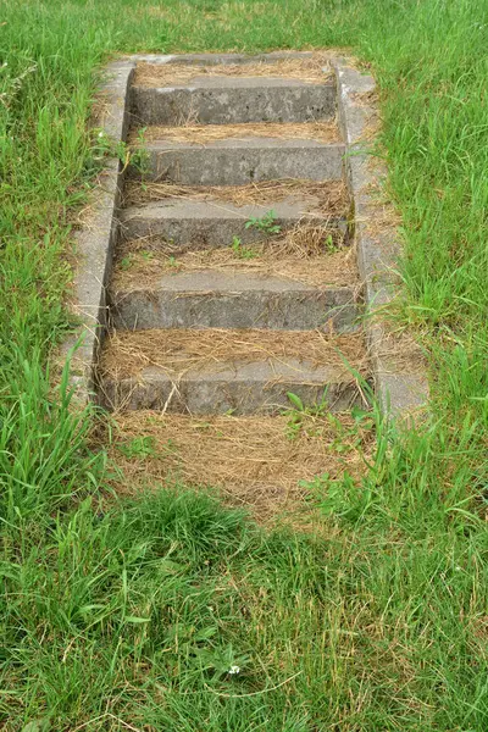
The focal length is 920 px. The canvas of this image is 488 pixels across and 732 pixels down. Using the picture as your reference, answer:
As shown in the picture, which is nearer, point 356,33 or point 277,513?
point 277,513

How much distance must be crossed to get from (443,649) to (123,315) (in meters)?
2.40

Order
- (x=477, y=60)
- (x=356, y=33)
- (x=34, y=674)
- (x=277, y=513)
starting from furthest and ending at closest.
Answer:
(x=356, y=33) → (x=477, y=60) → (x=277, y=513) → (x=34, y=674)

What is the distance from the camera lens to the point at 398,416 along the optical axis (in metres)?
3.67

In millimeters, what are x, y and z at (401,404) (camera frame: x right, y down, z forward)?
(644, 157, 3752)

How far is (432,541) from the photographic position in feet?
10.4

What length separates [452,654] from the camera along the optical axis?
2779mm

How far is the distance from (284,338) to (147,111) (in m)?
2.11

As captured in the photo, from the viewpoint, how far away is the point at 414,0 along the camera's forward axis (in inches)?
257

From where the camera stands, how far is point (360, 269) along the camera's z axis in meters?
4.57

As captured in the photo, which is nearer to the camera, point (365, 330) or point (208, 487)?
point (208, 487)

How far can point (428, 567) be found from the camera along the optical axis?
119 inches

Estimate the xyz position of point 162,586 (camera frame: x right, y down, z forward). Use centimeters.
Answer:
(-26, 71, 298)

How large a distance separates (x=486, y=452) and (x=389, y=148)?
6.69ft

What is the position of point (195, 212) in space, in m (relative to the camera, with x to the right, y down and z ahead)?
(-0.26, -0.83, 4.98)

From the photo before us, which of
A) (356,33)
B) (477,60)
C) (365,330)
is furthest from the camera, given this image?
(356,33)

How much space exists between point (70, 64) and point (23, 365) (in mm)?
2476

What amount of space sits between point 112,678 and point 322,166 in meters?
3.42

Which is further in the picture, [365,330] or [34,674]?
[365,330]

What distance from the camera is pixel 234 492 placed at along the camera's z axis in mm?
3693

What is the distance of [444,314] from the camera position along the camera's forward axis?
13.0ft

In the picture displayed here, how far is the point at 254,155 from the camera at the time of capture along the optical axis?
17.4 feet

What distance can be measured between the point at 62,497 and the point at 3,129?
239 cm
